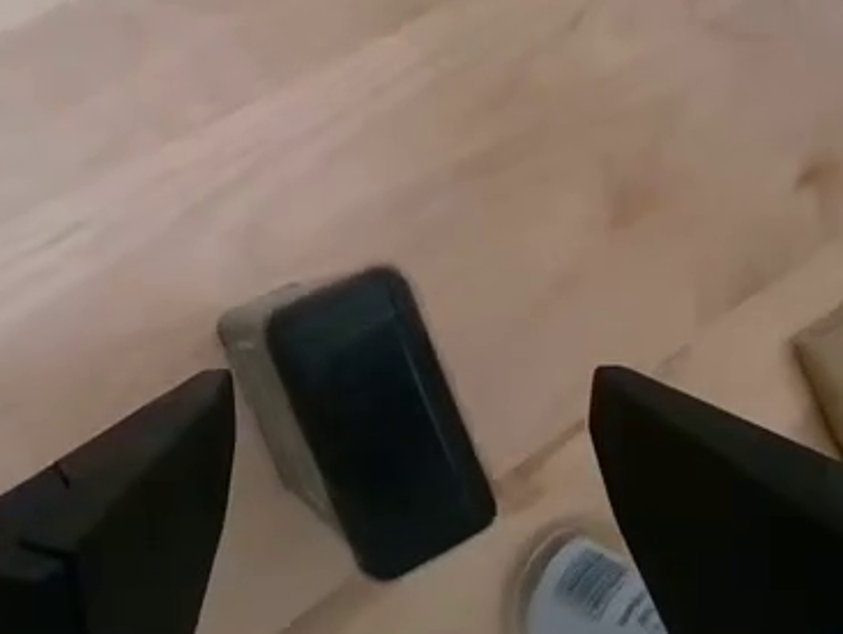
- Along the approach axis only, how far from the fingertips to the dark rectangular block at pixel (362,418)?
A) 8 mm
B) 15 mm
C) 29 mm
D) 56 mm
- C
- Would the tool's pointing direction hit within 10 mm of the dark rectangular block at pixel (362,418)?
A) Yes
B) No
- B
